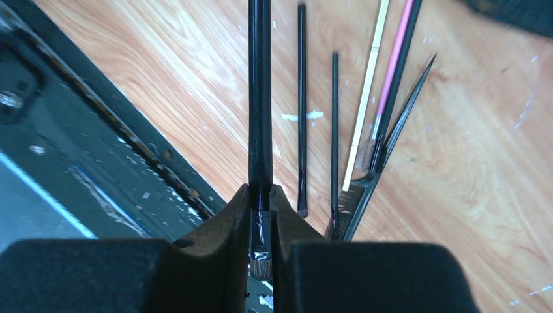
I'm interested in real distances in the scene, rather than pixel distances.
[request] What's the distance between the spot at pixel column 254, row 74 and the spot at pixel column 122, row 168? A rough figure will do. Don't use digits.
[reply] two hundred twenty-one millimetres
[request] From where this photo was taken, how far away is the spot at pixel column 122, row 168? A rough figure will do. Don't use digits.
[reply] two hundred seventy-nine millimetres
[request] The spot at pixel column 454, row 181 and the spot at pixel column 44, row 143: which is further from the camera?
[reply] the spot at pixel column 44, row 143
[request] Please compare the spot at pixel column 431, row 119 and the spot at pixel column 66, row 39 and say which is nearer to the camera.
[reply] the spot at pixel column 431, row 119
[request] How far back from the lens is the spot at pixel column 254, row 74? A rough figure will do. Don't use digits.
[reply] one hundred seventeen millimetres
